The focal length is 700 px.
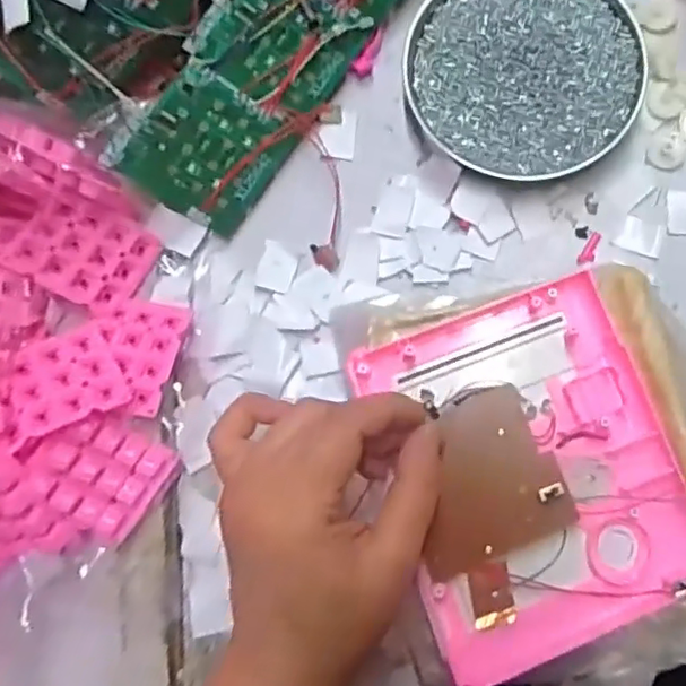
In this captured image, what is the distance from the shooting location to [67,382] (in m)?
0.384

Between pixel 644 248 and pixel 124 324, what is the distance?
0.285 m

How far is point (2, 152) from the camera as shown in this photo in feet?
1.159

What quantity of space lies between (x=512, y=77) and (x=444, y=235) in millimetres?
100

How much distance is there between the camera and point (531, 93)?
1.235ft

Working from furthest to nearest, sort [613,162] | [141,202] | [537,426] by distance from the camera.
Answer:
[141,202] > [613,162] > [537,426]

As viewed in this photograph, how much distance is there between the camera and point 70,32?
0.380 m

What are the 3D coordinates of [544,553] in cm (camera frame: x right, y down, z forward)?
(9.8, 10.0, 33.1)

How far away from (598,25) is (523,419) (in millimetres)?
229

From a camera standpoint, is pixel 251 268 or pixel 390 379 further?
pixel 251 268

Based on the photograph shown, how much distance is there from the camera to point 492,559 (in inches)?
13.06

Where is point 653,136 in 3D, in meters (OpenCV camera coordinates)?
(0.182, -0.122, 0.370)

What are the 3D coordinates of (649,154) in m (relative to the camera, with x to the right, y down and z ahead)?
(0.179, -0.111, 0.371)

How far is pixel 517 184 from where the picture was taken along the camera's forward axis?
378mm

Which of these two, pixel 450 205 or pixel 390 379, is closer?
pixel 390 379

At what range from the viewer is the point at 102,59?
38.6 centimetres

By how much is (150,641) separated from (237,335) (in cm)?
15.8

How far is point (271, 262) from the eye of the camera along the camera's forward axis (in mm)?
416

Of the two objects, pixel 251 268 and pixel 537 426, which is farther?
pixel 251 268

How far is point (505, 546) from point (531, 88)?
9.78 inches

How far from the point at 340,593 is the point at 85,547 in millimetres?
165

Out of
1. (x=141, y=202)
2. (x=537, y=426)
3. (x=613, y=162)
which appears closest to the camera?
(x=537, y=426)

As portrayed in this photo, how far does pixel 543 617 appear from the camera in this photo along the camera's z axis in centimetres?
32.7
